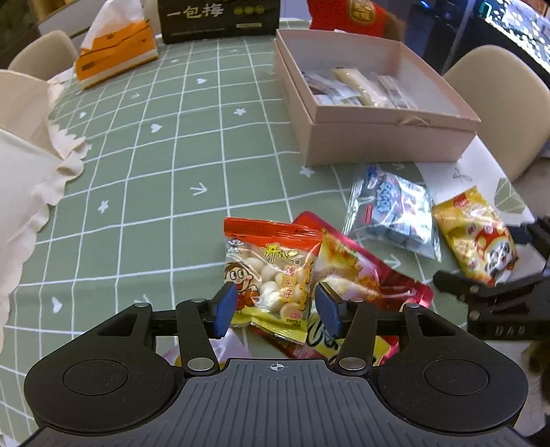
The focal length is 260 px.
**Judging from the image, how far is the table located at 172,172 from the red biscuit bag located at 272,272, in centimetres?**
14.2cm

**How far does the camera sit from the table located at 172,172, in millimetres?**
230mm

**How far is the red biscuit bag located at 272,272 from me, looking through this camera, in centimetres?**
16.6cm

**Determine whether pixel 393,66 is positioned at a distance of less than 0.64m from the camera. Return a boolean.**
true

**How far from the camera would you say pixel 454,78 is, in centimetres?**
58.8cm

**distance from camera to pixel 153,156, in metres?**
0.239m

